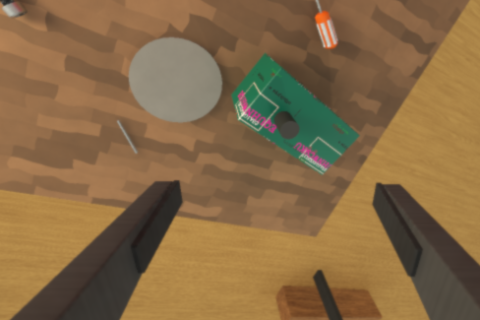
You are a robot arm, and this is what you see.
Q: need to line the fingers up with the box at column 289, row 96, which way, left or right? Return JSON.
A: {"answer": "right"}
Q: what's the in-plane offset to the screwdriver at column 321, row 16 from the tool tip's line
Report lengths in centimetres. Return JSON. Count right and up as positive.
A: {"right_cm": 5, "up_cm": 6}
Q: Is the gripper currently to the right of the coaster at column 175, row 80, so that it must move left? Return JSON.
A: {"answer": true}
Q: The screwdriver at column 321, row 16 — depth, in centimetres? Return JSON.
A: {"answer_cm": 30}
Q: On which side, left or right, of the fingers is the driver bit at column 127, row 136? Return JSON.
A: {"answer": "left"}
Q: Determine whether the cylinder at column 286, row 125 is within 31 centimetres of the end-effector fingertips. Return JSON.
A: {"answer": true}
